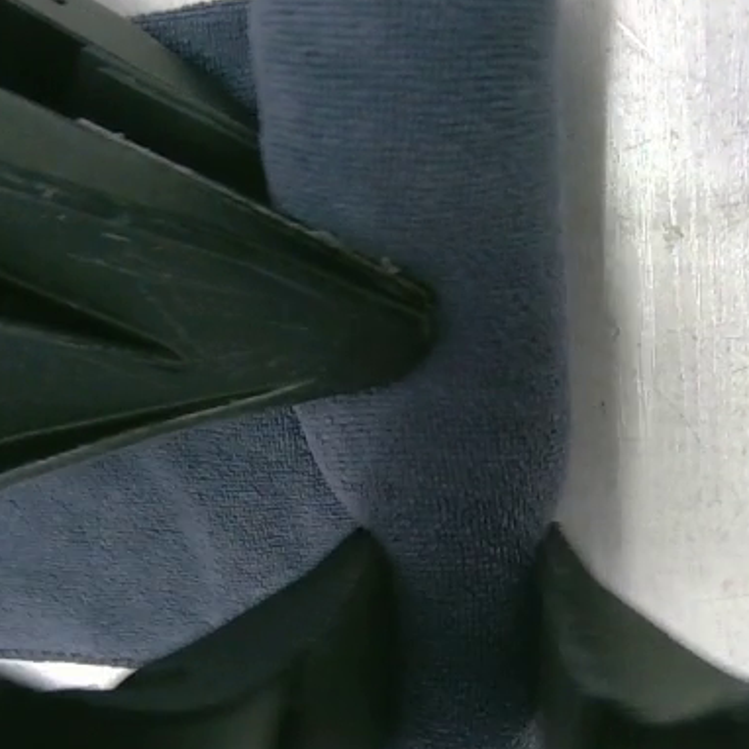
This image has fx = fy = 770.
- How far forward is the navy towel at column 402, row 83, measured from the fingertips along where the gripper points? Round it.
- approx. 0.03 meters
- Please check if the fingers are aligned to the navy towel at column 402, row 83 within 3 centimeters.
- no
